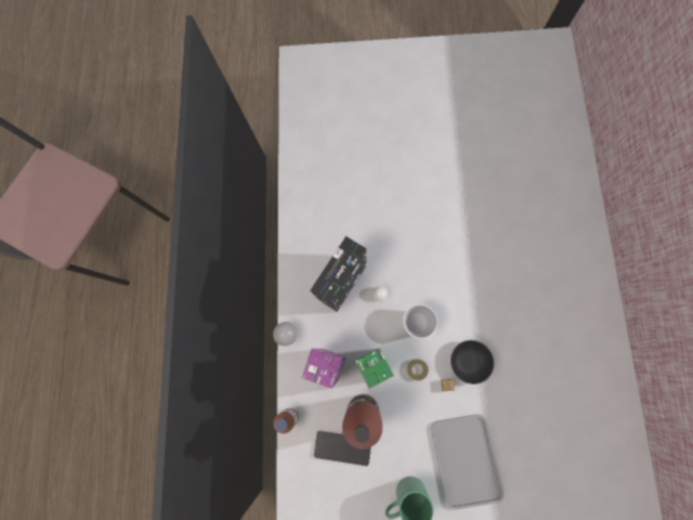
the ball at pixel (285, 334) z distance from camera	107.2 cm
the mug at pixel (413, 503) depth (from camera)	102.3 cm
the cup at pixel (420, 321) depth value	112.3 cm
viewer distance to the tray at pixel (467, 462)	103.9 cm
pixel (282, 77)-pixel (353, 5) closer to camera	pixel (282, 77)
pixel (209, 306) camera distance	126.8 cm
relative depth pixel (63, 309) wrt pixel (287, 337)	94.1 cm
